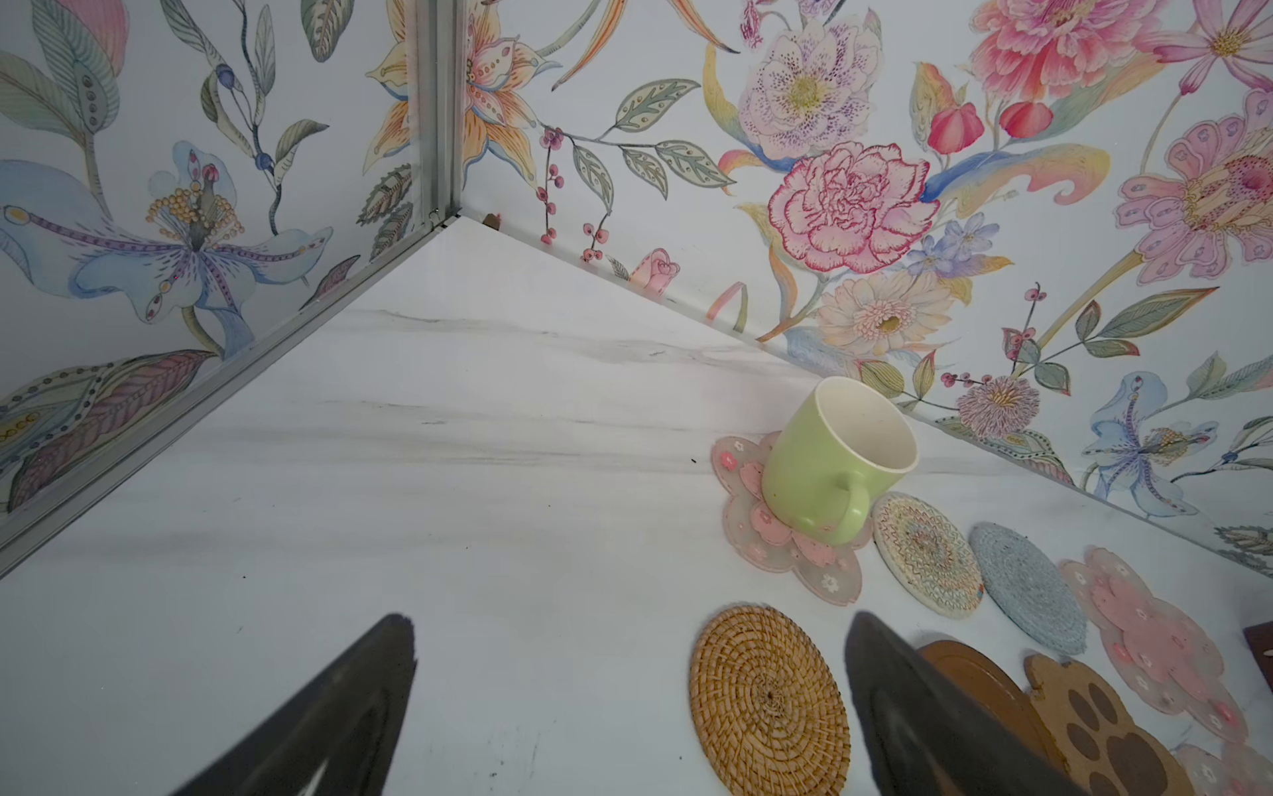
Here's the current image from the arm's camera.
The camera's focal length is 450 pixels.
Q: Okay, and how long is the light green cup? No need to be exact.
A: around 121 millimetres
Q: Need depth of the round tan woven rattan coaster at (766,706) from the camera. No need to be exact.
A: around 276 millimetres
